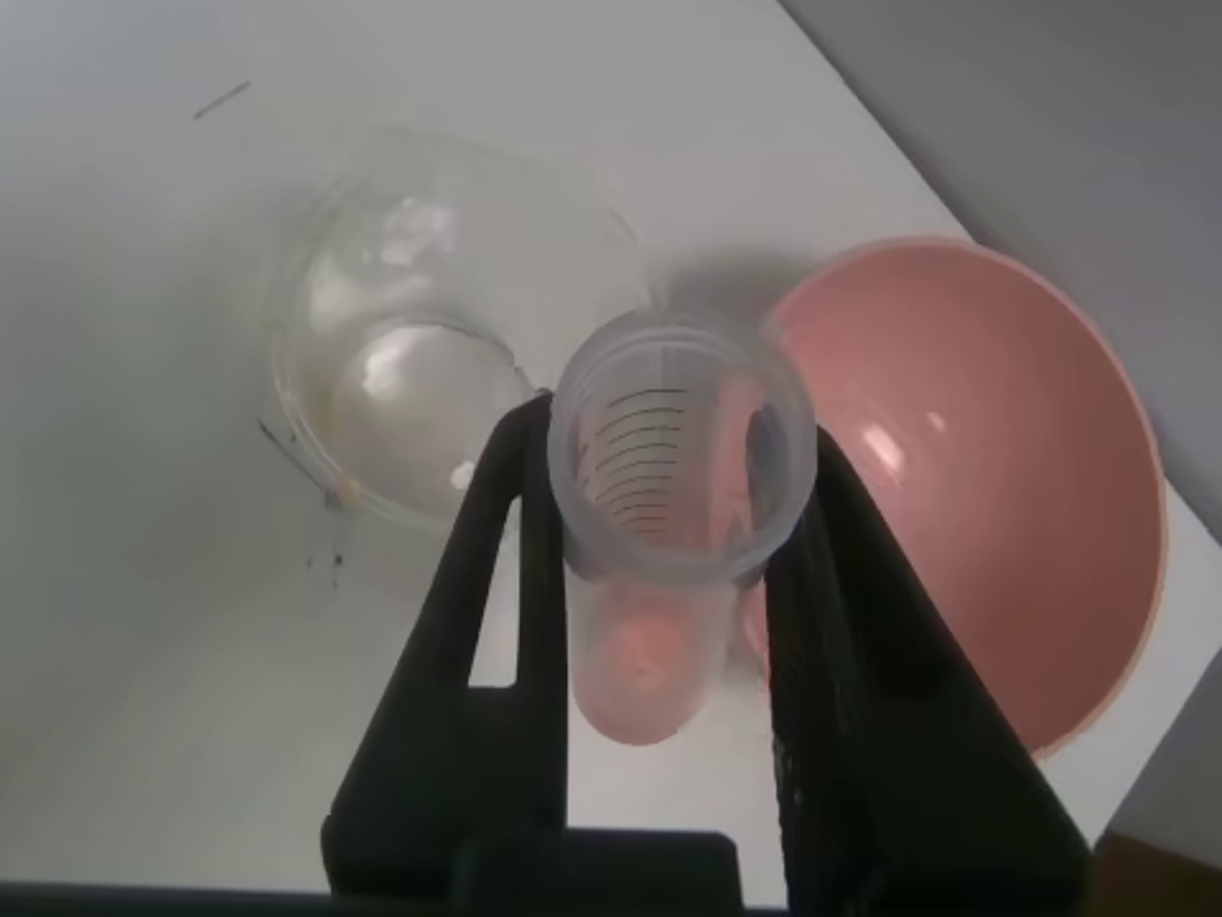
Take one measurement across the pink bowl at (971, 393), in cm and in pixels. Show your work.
Actual size ≈ 14.2 cm
Edge pixels: (876, 244), (1135, 656)
Apparent size = √((1135 - 876)² + (656 - 244)²) = 487 px
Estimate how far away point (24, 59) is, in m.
0.240
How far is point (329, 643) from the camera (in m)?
0.246
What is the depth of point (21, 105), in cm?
23.9
